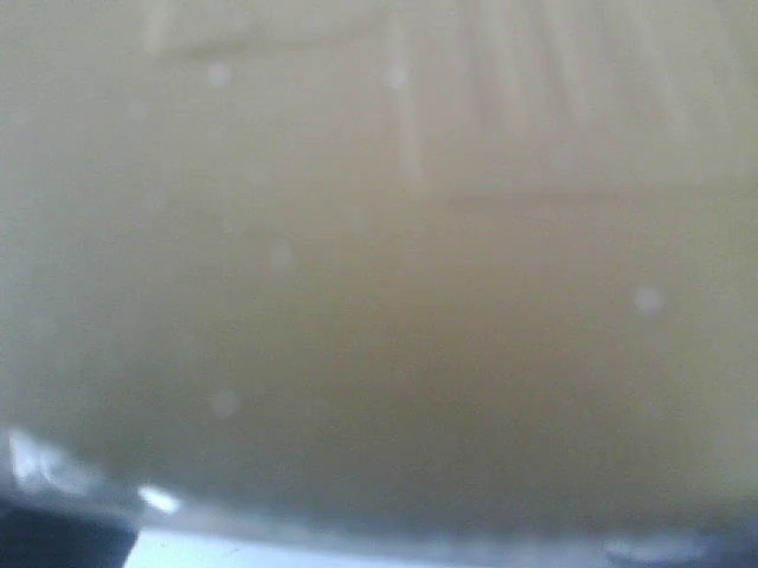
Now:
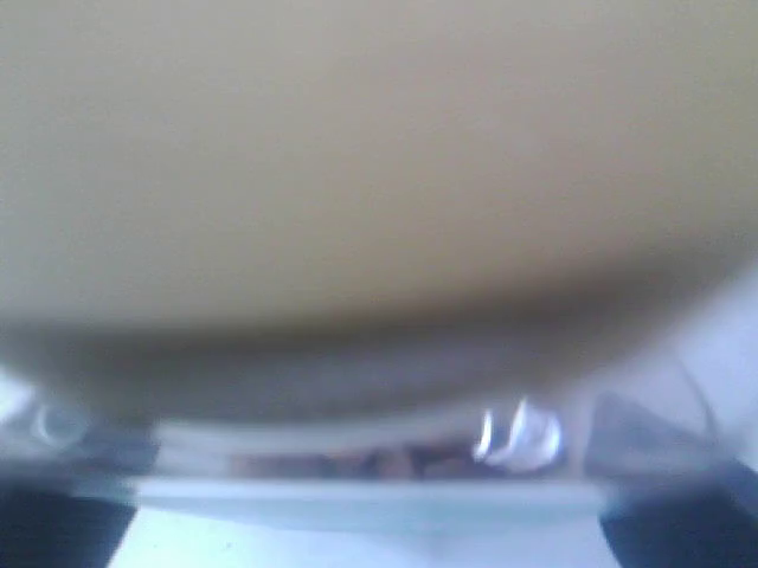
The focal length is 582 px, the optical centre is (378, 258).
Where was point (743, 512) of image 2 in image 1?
on the gripper
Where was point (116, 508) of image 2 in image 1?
on the gripper
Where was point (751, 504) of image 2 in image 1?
on the gripper
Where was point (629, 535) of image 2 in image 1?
on the gripper
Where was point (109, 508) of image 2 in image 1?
on the gripper
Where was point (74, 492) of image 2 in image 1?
on the gripper
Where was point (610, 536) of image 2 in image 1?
on the gripper
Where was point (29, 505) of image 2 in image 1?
on the gripper
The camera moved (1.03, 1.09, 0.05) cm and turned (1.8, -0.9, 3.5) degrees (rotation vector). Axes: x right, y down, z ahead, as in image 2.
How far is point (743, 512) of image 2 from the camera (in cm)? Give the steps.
Same point in image 1: it moves with the camera, so can't triangulate
Depth by eye ~ 7.4 cm
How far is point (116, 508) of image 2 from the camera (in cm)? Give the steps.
Same point in image 1: it moves with the camera, so can't triangulate
Depth by eye ~ 8.9 cm
